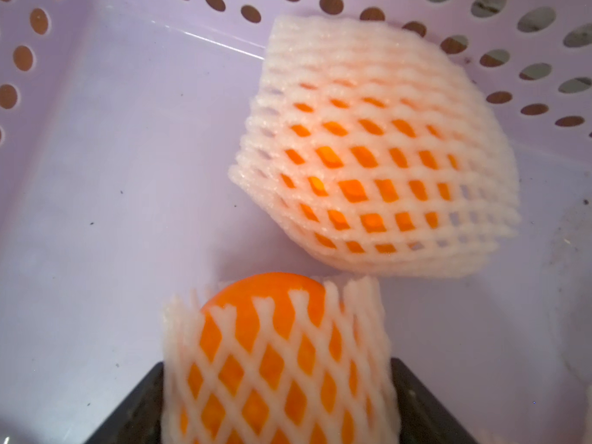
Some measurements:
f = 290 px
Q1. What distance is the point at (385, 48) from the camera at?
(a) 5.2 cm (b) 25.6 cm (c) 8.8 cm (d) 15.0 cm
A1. (c)

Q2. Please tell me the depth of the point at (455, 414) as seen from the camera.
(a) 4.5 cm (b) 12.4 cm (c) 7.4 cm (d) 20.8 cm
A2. (b)

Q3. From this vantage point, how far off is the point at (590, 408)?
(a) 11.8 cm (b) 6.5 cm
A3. (a)

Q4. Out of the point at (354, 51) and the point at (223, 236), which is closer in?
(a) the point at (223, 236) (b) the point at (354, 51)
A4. (b)

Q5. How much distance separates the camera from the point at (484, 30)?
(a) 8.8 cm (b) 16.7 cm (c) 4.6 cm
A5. (a)

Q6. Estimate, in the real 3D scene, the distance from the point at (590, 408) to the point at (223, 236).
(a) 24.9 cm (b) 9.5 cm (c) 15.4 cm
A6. (c)

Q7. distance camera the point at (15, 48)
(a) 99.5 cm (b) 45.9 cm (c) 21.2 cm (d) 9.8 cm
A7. (d)

